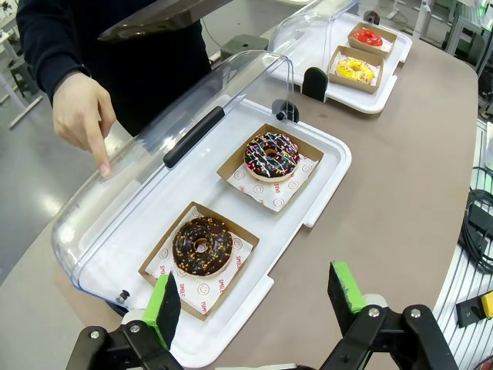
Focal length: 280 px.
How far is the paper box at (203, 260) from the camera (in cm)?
43.3
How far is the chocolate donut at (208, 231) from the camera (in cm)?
42.5
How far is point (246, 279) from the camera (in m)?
0.399
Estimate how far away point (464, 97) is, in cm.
58.2
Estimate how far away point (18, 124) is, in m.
2.147
